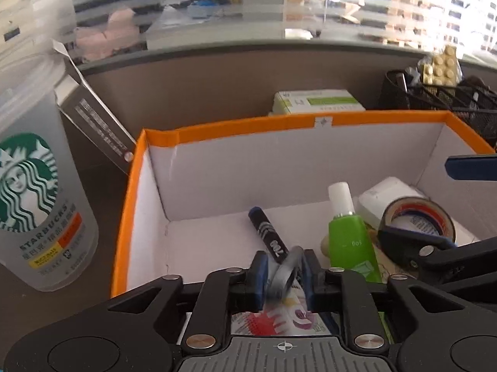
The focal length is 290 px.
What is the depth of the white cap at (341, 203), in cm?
21.3
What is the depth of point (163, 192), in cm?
23.0
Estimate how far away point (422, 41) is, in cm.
32.6
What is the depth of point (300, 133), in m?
0.226
